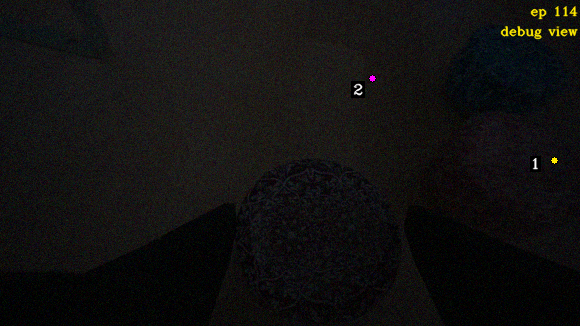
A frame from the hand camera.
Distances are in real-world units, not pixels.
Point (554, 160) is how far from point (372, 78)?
Around 115 millimetres, point to point.
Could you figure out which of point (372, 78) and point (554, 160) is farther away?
Point (372, 78), by depth.
